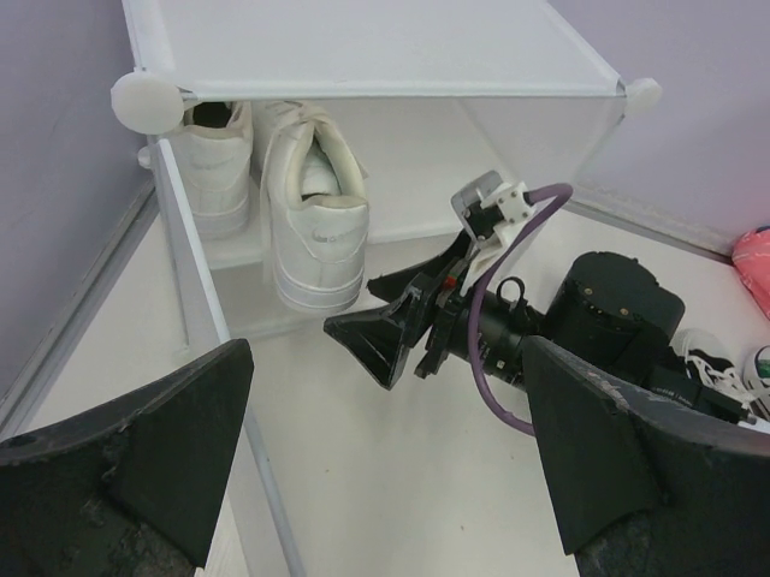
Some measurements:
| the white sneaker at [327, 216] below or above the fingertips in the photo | above |
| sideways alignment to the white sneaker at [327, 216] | left by 4.2 cm |
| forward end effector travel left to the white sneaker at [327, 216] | 16.7 cm |
